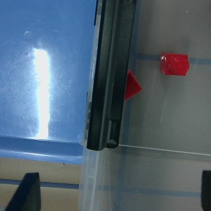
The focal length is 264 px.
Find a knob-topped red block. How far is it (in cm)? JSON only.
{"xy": [174, 63], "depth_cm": 37.3}
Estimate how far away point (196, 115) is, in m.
0.441
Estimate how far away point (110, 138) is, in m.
0.268
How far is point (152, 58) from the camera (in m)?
0.428
